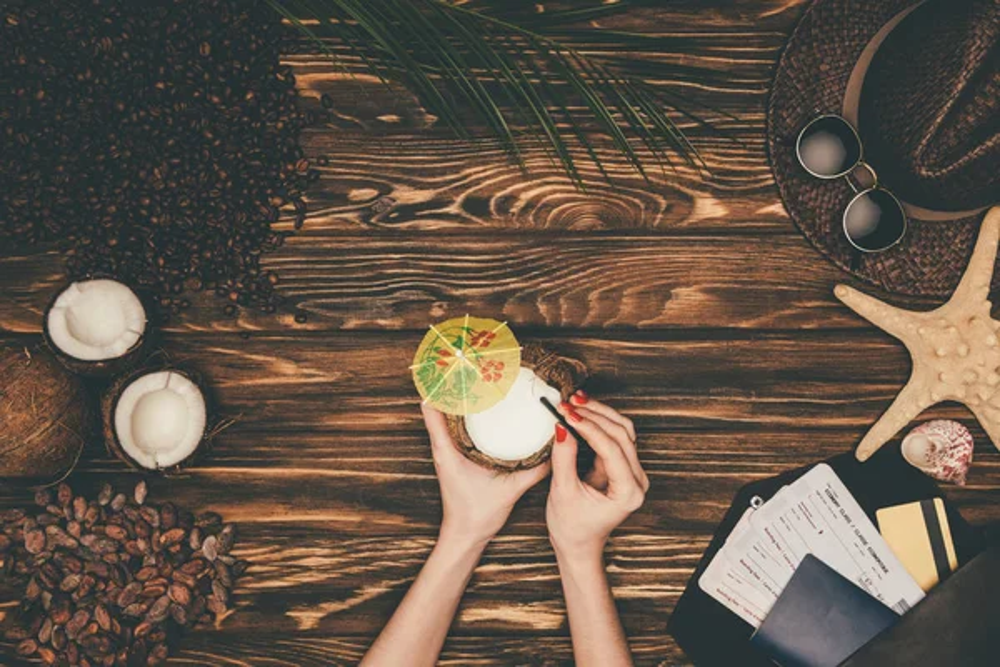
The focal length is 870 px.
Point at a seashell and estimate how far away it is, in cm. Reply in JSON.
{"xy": [940, 451], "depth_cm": 76.7}
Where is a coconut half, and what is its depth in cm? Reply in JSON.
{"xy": [520, 414], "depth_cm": 67.9}
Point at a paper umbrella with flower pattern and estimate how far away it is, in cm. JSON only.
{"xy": [465, 364], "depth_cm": 62.8}
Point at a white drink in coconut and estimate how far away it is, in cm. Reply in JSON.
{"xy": [515, 421], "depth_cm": 67.8}
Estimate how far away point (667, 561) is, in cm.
80.4
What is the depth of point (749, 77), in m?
0.787
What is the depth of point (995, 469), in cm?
79.4
